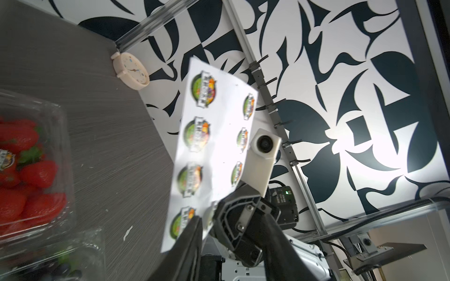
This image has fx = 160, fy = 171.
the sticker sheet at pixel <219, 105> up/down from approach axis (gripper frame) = up 0.055 meters
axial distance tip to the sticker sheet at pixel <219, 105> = 0.045 meters
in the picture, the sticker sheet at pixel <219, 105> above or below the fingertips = above
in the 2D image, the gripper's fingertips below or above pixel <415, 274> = above
